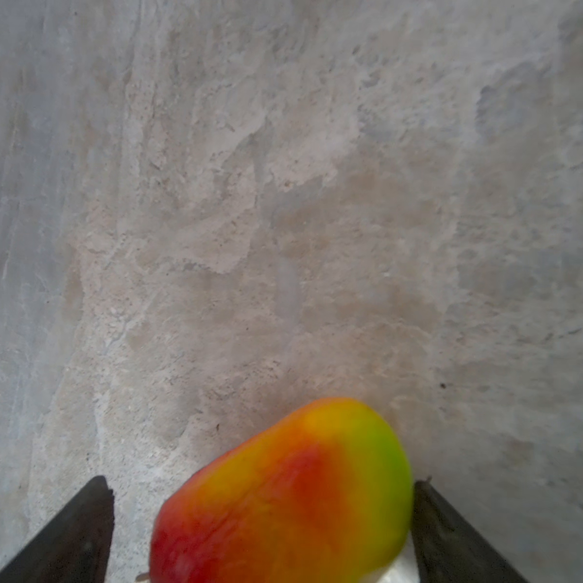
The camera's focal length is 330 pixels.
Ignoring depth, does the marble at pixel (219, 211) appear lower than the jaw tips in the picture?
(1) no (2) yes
(1) no
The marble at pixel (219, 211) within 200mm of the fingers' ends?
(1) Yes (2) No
(1) Yes
